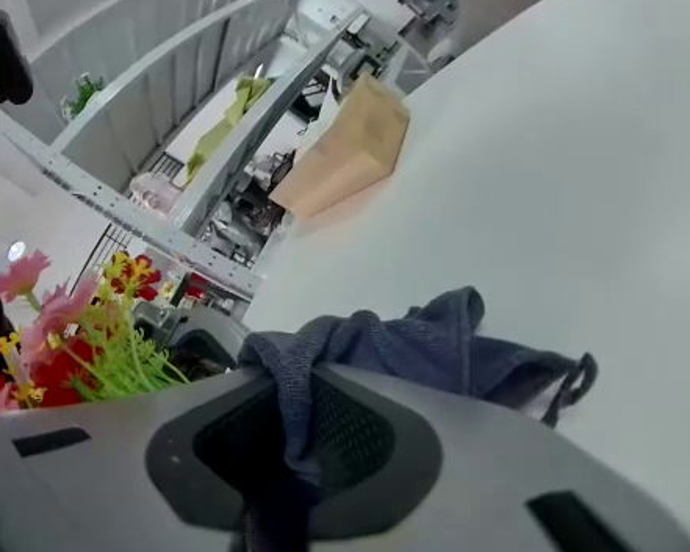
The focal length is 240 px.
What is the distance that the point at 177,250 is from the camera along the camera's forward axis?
1.656 feet

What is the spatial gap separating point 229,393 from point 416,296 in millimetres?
128

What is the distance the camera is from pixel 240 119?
60.2cm

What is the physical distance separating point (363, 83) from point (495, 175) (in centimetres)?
19.3

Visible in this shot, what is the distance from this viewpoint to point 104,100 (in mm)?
351

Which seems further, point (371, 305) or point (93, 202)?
point (93, 202)

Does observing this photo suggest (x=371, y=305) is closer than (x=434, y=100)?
Yes

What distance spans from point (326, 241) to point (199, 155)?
783 millimetres

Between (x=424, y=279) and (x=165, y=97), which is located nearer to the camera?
(x=424, y=279)

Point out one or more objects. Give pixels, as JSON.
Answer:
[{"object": "cloth", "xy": [418, 346]}]

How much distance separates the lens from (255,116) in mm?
626

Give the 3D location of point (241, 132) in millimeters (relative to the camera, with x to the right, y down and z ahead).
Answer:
(-309, -447, 602)

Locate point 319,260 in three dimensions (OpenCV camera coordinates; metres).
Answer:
(-0.031, -0.020, 0.300)

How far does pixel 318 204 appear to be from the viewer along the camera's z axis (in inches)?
14.01

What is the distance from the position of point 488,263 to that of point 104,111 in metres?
0.96

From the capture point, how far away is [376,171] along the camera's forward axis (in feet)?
0.81

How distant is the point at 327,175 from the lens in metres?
0.28

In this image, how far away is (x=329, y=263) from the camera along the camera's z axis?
0.903 ft
